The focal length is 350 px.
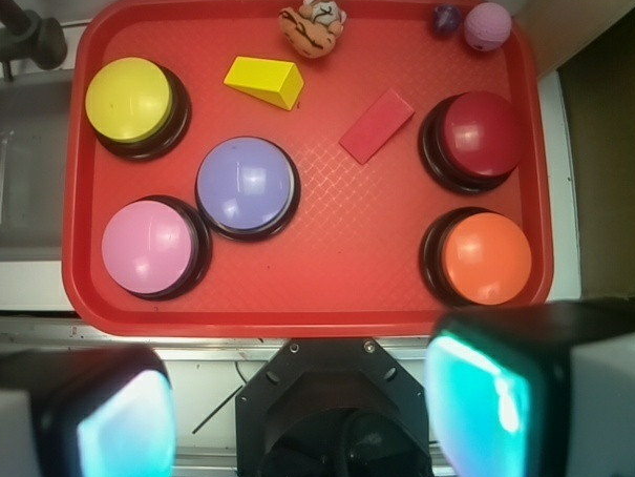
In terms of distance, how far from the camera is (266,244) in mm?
289

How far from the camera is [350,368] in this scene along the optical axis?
0.27 meters

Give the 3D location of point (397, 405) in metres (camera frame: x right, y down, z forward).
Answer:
(0.062, 0.129, 0.265)

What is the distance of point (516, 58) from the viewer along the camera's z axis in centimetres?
30.6

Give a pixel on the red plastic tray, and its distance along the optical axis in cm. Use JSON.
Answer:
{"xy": [330, 299], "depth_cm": 28.9}

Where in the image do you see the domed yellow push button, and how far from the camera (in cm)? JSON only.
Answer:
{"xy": [130, 101], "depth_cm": 25.6}

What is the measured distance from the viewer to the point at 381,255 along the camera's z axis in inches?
11.58

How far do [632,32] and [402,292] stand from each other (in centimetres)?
27.1

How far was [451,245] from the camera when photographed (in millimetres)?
267

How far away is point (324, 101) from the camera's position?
0.30 m

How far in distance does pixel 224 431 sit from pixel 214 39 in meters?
0.35

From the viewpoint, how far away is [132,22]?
0.30 metres

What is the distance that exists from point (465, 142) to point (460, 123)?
0.60 inches

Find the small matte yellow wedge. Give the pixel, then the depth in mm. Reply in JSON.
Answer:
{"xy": [265, 81], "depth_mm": 281}

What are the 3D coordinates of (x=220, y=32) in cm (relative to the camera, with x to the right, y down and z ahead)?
(-8.7, -18.8, 30.4)

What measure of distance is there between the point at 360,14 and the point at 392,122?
0.11m

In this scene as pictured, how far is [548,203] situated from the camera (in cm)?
29.1
